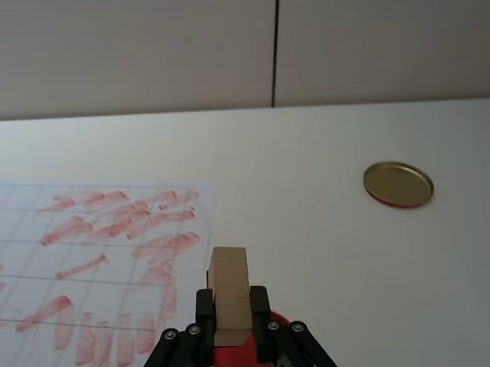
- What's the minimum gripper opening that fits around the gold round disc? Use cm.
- 7.0 cm
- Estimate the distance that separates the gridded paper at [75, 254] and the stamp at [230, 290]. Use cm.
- 20.5 cm
